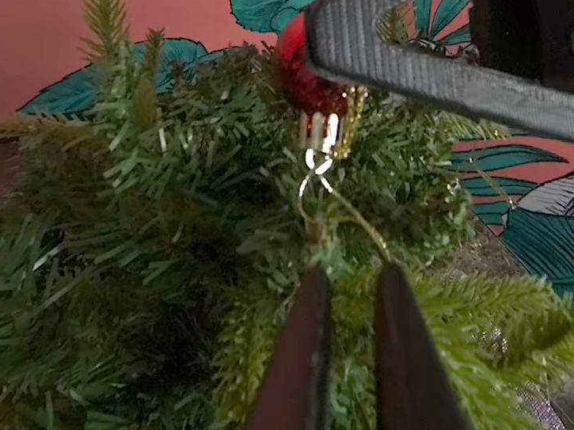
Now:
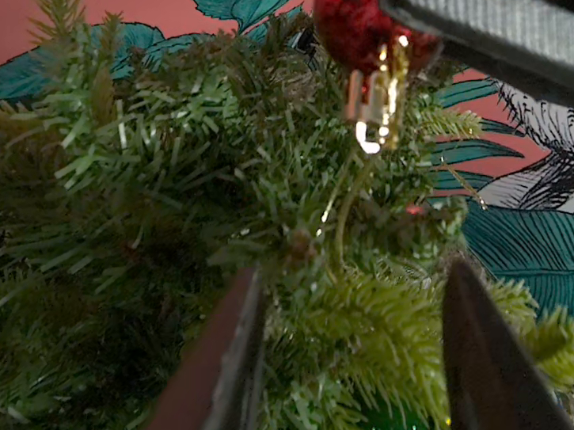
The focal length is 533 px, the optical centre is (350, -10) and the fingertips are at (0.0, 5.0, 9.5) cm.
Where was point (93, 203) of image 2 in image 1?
[138, 201]
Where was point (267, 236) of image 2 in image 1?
[290, 226]
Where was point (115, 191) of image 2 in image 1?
[157, 189]
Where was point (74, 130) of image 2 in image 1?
[119, 135]
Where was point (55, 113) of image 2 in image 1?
[103, 120]
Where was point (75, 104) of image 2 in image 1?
[120, 112]
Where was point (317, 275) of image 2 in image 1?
[332, 260]
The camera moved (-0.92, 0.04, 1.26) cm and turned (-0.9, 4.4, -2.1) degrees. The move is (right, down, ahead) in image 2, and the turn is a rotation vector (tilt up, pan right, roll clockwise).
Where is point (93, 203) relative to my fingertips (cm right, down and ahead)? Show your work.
Same point in image 1: (138, 201)
Lens distortion: small, but non-square pixels can throw off triangulation
Estimated depth ≈ 16.3 cm
Right of the camera ≈ -7.9 cm
Down from the camera ≈ 6.1 cm
Offset = (right, down, depth) - fingertips = (-7.9, 6.1, 16.3) - (0.0, 5.0, 9.5) = (-7.9, 1.1, 6.8) cm
Between the fingers? no
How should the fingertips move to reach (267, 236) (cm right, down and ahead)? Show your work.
Same point in image 1: (290, 226)
Lens distortion: small
Without the rotation = (290, 226) rotated by (0.9, -4.4, 2.1) degrees = (240, 216)
Shift in x = 240 - 267 = -27 px
Pixels from centre = 240 - 350 = -110 px
Depth = (focal length · move right - pixels from centre · move ahead) / shift = (533 · (-0.92) - (-110) · 1.26) / (-27) = (-490.36 - (-138.6)) / (-27) = -351.76 / (-27) = 13.0 cm
Right of the camera ≈ -2.0 cm
Down from the camera ≈ 5.6 cm
Offset = (right, down, depth) - fingertips = (-2.0, 5.6, 13.0) - (0.0, 5.0, 9.5) = (-2.0, 0.6, 3.5) cm
Between the fingers? no
